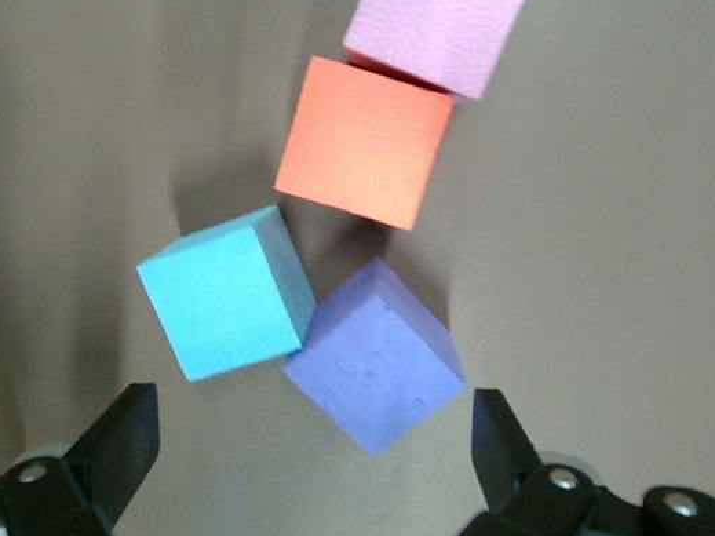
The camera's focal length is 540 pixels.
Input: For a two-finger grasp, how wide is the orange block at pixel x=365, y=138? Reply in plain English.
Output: I'd say 61 millimetres.
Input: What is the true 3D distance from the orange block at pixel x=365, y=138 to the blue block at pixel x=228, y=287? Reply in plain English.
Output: They're about 92 millimetres apart.
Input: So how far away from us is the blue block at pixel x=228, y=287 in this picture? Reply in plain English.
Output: Estimated at 243 millimetres.
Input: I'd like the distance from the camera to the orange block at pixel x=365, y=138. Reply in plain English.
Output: It's 226 millimetres away.
